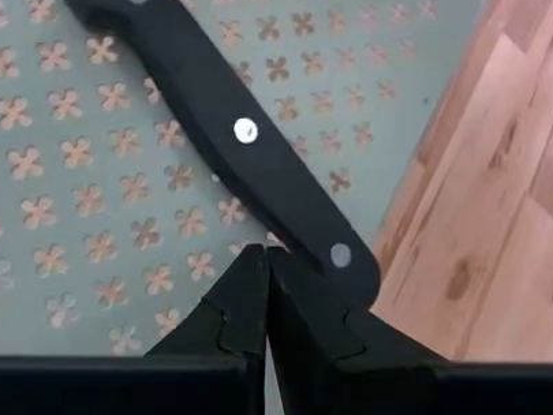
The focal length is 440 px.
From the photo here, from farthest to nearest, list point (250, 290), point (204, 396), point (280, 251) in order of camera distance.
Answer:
point (280, 251) → point (250, 290) → point (204, 396)

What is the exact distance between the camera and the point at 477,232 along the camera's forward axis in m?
0.371

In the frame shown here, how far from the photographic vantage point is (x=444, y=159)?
0.356 meters

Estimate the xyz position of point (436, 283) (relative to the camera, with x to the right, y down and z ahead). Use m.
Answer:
(0.119, 0.057, 0.351)

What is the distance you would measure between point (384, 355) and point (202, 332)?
25 mm

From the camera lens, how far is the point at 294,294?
80mm

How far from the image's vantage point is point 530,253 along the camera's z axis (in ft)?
1.308

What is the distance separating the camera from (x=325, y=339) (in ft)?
0.215

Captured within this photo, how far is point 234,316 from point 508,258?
14.68 inches

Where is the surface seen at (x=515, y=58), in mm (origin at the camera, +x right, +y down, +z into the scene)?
(200, -126, 394)

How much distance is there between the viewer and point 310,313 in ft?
0.241

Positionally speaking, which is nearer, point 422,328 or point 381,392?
point 381,392

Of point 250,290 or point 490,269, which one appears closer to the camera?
point 250,290

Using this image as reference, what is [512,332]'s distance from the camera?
38.9 cm

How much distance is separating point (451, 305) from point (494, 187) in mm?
103

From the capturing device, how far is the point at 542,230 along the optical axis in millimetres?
406

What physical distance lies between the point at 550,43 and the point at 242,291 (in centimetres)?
44.5

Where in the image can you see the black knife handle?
[220, 124]
